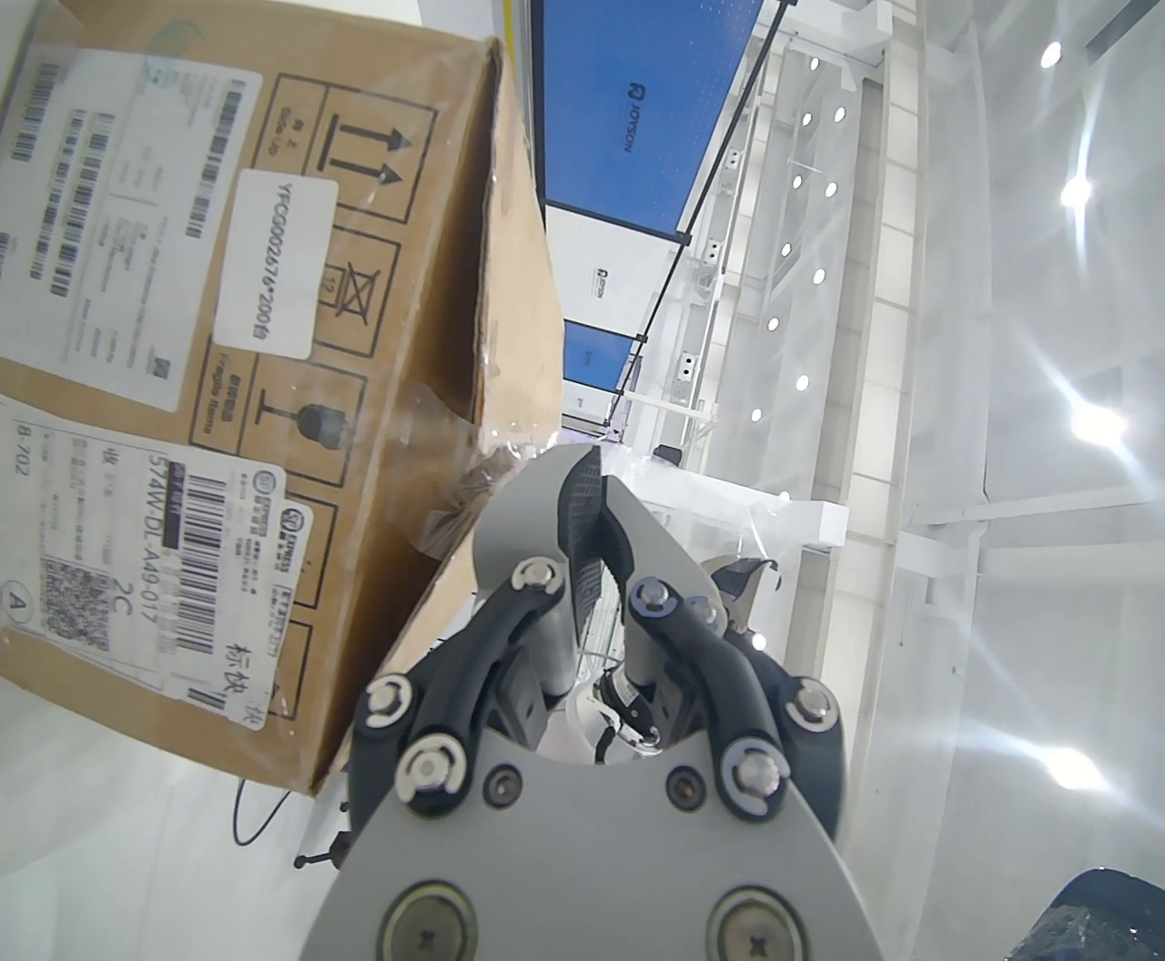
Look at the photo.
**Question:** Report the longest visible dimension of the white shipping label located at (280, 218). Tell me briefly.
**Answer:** Around 50 mm long.

